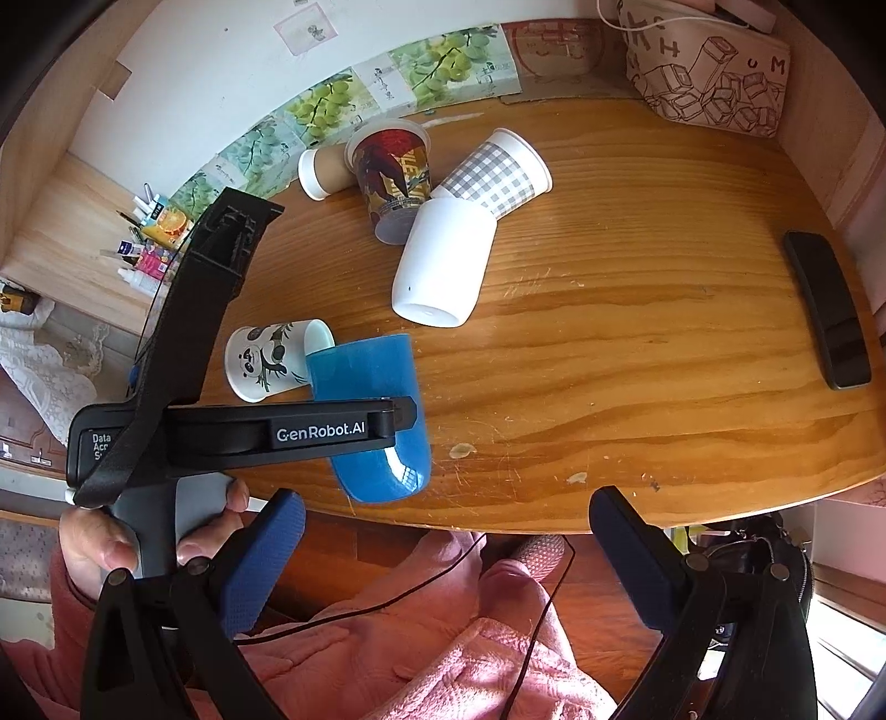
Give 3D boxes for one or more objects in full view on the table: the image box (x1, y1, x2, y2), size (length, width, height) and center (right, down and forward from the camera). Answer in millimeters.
checkered paper cup: [431, 128, 553, 219]; [82, 53, 67]; [45, -136, 253] mm
white plastic cup: [392, 197, 497, 327]; [93, 56, 56]; [6, -68, 252] mm

